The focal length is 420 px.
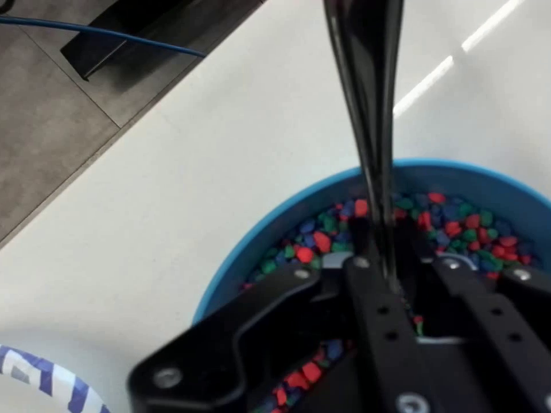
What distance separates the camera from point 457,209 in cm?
17.2

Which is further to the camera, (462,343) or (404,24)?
(404,24)

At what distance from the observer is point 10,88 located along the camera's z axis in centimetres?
103.4

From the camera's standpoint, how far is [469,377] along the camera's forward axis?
0.272 ft

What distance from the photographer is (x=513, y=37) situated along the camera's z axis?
20.9cm

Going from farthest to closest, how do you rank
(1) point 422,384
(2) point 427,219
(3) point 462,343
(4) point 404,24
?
(4) point 404,24
(2) point 427,219
(3) point 462,343
(1) point 422,384

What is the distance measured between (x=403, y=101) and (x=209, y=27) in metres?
0.941

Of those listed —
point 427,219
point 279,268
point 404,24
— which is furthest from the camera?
point 404,24

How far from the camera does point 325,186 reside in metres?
0.151

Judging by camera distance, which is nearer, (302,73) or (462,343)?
(462,343)

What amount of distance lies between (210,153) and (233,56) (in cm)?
4.9

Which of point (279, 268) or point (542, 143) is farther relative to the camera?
point (542, 143)

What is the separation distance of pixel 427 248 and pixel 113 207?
0.492 ft

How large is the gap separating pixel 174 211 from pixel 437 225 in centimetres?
12.5

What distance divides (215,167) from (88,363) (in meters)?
0.118

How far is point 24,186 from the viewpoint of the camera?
3.481 feet

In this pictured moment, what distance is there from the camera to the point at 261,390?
104 millimetres

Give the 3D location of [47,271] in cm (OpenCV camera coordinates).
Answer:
(-11.1, 3.2, 21.5)

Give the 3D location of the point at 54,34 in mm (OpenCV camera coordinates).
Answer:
(-514, -403, 1025)

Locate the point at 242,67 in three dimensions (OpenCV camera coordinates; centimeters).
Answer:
(-1.6, -6.8, 20.9)

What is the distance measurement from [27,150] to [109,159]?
0.989 metres

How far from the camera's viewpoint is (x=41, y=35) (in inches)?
40.32

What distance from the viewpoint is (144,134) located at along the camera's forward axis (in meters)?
0.210
